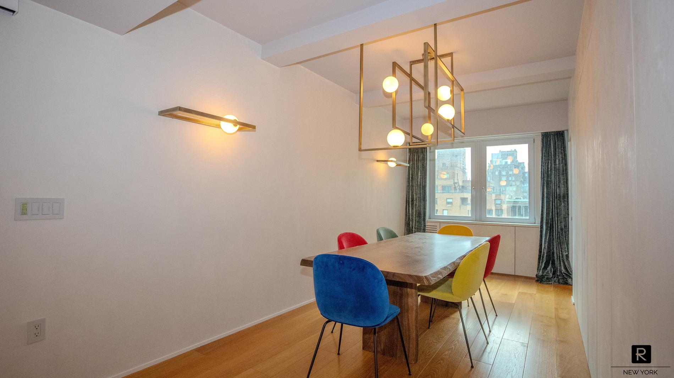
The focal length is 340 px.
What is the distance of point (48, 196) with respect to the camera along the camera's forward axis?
1.99 meters

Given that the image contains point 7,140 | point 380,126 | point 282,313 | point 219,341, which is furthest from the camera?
point 380,126

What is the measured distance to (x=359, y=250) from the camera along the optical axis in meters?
2.82

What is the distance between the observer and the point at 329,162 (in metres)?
4.34

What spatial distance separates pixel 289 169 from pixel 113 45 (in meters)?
1.91

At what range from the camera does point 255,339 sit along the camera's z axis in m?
2.92

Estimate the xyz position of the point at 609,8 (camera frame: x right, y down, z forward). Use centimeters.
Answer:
(122, -80, 150)

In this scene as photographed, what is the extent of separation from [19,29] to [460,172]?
5938 millimetres

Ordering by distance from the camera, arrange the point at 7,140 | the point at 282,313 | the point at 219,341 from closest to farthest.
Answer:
the point at 7,140 → the point at 219,341 → the point at 282,313

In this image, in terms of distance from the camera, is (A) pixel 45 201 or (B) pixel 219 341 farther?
(B) pixel 219 341

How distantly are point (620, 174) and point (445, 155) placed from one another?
511cm

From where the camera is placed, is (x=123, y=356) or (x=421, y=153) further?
(x=421, y=153)

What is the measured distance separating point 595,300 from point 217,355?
104 inches

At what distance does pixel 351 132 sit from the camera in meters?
4.78

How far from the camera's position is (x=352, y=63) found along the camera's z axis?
12.5 ft

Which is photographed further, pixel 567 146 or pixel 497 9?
pixel 567 146

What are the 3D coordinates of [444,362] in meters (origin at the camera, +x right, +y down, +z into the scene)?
(0.79, 1.28, 2.48)

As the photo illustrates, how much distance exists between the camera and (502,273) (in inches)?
217

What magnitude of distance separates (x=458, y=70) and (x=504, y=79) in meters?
0.53

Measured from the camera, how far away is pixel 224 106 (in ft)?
9.86

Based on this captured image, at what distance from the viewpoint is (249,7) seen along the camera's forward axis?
8.80ft

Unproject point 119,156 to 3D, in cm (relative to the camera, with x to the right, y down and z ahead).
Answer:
(-149, -22, 230)

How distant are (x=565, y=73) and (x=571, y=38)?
63 centimetres
